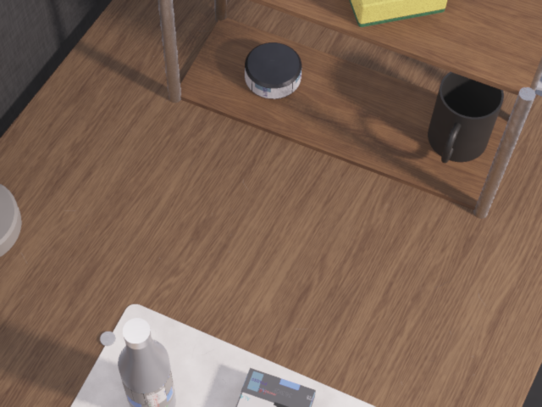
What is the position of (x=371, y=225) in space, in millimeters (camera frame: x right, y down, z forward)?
(141, 30, 1495)

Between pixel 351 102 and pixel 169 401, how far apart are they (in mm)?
541

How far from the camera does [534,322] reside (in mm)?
1426

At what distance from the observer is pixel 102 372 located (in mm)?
1377

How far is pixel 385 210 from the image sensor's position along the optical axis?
1.51m

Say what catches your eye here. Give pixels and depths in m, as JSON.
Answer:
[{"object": "mug", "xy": [458, 129], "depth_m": 1.454}, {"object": "can", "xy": [273, 70], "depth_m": 1.570}]

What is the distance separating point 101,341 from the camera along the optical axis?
4.582 feet

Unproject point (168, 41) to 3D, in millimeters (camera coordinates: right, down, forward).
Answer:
(-141, -223, 1463)

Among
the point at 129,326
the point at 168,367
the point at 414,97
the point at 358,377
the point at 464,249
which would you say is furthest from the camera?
the point at 414,97

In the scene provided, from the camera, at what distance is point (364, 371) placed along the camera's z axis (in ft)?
4.55

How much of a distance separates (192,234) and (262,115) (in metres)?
0.22

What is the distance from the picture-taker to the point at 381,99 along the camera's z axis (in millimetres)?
1591

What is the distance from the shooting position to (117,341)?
1.40 m

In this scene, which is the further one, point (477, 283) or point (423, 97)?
point (423, 97)

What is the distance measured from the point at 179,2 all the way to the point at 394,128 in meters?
0.41

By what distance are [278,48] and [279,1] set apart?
271 mm

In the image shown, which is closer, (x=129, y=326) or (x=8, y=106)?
(x=129, y=326)

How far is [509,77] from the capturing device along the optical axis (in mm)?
1269
